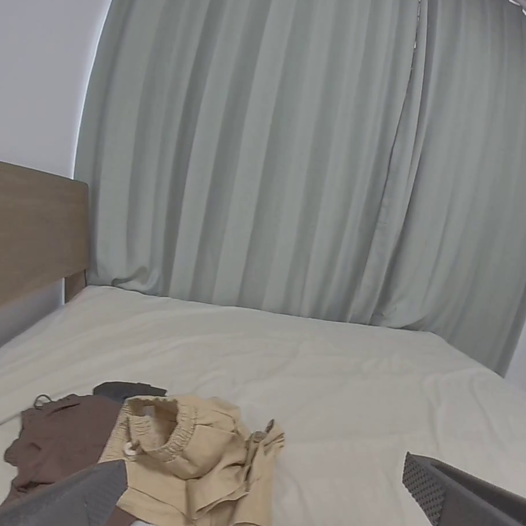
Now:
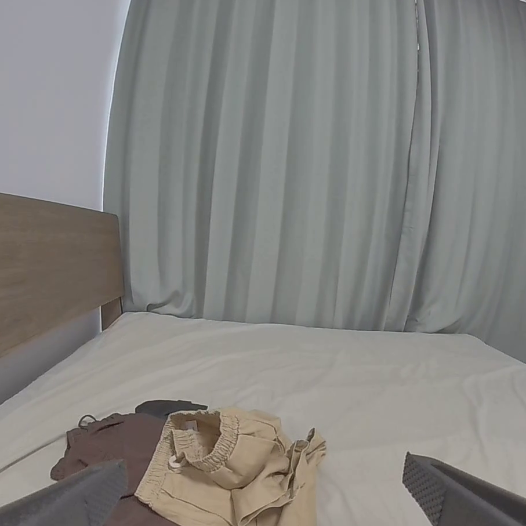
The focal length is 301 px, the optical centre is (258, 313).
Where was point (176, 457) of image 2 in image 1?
[131, 444]
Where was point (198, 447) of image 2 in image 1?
[154, 435]
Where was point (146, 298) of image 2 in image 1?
[111, 272]
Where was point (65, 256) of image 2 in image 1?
[29, 224]
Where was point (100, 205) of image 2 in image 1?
[70, 172]
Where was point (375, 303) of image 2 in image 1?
[343, 295]
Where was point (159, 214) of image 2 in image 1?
[132, 187]
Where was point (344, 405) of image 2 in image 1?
[305, 396]
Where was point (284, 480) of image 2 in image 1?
[241, 472]
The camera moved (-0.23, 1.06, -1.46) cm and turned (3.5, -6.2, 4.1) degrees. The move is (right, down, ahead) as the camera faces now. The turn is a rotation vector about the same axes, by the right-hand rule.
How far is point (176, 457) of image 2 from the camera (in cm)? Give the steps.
Match in image 1: (131, 444)
Lens distortion: too large to triangulate
Estimated depth ≈ 41.7 cm
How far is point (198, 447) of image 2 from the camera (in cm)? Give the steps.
Match in image 1: (154, 435)
Lens distortion: too large to triangulate
Estimated depth ≈ 42.5 cm
